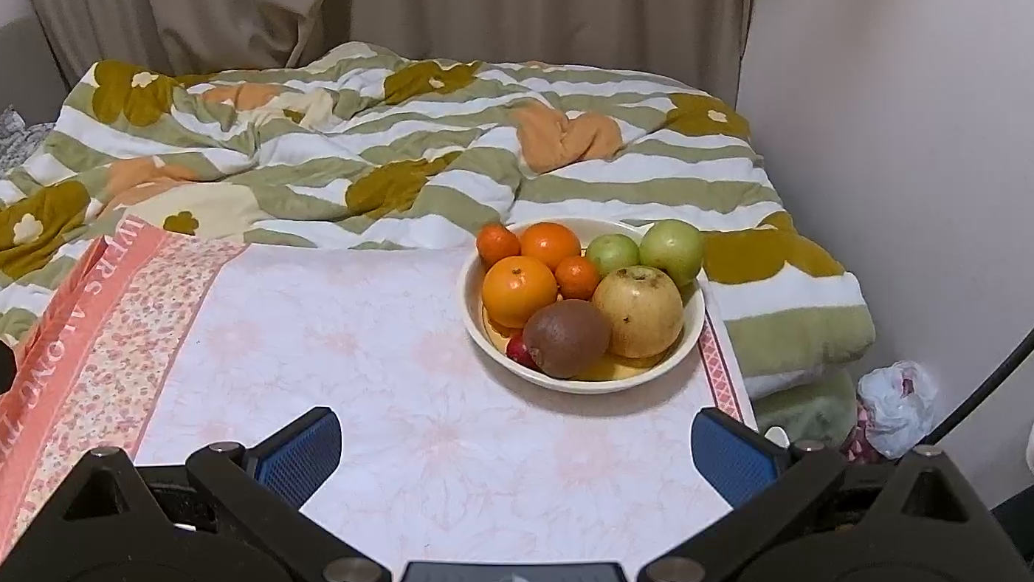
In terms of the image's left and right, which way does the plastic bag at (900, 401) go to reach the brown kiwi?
Left.
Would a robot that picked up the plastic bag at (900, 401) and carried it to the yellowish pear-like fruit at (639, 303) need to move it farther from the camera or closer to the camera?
Closer.
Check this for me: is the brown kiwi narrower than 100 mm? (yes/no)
Yes.
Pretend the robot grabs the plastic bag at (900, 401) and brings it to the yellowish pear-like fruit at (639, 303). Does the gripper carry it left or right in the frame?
Left.
